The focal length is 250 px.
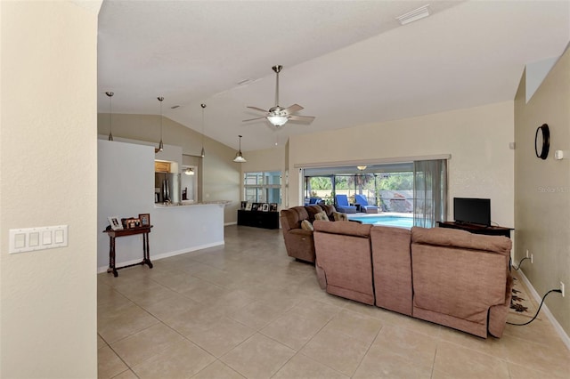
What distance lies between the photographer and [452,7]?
2578 millimetres

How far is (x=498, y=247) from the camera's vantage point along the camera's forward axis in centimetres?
212

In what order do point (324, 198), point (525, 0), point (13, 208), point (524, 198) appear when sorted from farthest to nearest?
point (324, 198)
point (524, 198)
point (525, 0)
point (13, 208)

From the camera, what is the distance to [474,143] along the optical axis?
4.82 m

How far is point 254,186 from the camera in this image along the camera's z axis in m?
9.61

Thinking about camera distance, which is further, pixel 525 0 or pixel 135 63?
pixel 135 63

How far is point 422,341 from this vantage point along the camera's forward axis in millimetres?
2242

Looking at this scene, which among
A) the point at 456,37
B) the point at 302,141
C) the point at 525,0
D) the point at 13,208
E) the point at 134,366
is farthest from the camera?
the point at 302,141

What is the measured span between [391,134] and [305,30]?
154 inches

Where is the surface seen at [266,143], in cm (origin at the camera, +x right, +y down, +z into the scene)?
(-63, -159, 855)

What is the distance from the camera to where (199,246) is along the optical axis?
18.1 ft

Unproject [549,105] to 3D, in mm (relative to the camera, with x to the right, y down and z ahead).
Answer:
(2887, -920, 2695)

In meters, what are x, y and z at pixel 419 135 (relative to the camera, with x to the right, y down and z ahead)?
(2.96, -1.19, 5.45)

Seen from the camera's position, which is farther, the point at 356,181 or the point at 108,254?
the point at 356,181

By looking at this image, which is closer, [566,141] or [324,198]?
[566,141]

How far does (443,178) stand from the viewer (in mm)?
5293

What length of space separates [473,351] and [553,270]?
1.39m

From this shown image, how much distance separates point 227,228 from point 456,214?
6620 millimetres

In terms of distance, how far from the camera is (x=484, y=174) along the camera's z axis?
473cm

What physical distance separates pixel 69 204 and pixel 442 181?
605 centimetres

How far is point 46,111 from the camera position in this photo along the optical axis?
1337 mm

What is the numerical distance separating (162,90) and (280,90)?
7.13 ft

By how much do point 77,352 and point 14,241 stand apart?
75 cm
